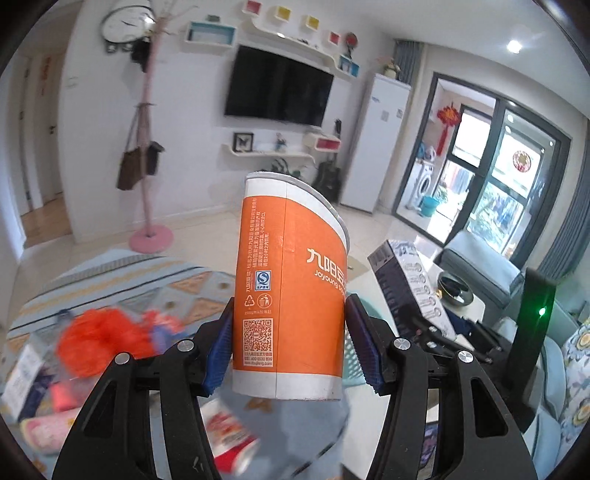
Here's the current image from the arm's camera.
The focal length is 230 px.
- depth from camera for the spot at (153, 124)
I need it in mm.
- 1230 mm
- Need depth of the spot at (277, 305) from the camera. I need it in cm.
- 9.5 cm
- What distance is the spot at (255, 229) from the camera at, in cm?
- 11.2 cm
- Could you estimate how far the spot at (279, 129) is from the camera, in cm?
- 196.0 cm
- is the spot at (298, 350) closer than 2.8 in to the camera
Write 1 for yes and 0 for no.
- 0
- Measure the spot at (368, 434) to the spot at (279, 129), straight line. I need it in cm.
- 223.5 cm
